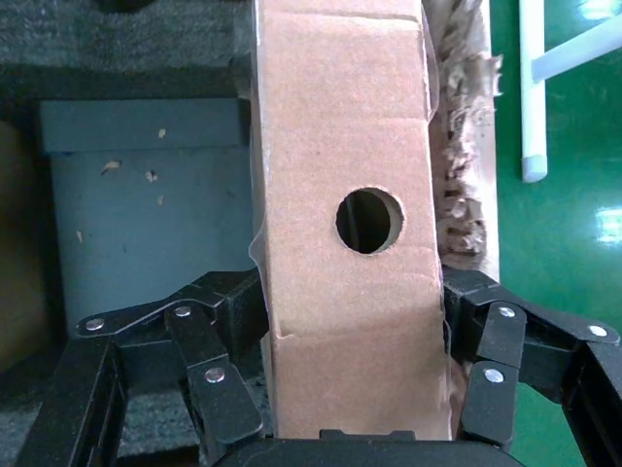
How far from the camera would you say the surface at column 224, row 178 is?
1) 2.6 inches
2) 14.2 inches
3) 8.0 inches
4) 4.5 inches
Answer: 2) 14.2 inches
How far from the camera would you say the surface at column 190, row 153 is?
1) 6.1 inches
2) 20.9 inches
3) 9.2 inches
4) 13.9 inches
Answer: 4) 13.9 inches
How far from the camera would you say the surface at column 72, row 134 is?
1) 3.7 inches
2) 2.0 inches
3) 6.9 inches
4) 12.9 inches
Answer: 4) 12.9 inches
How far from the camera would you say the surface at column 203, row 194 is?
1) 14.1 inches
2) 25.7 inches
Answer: 1) 14.1 inches
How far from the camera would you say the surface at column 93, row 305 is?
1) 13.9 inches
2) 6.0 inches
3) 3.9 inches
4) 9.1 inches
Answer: 1) 13.9 inches
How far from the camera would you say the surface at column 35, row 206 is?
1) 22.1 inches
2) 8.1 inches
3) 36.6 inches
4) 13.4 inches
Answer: 4) 13.4 inches
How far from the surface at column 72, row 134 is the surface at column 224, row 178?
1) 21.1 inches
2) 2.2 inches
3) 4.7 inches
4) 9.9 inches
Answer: 3) 4.7 inches
